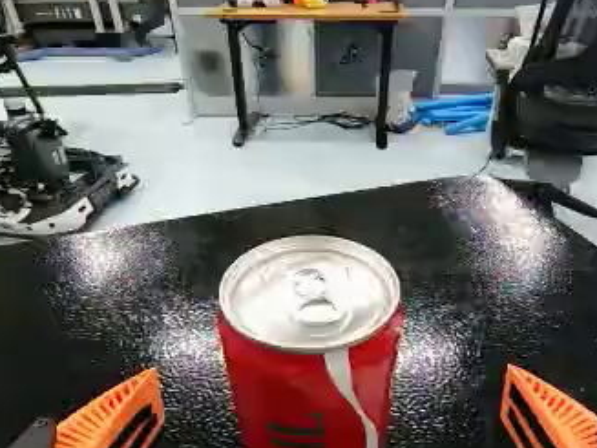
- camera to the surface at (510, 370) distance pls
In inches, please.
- The camera is 7 inches from the surface at (510, 370).
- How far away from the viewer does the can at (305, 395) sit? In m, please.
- 0.12 metres, roughly.
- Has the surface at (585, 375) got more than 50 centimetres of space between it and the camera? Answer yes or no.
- No.
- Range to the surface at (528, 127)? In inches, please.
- Around 63 inches.
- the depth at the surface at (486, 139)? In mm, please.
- Roughly 2717 millimetres from the viewpoint.
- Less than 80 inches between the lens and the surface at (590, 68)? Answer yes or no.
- Yes.
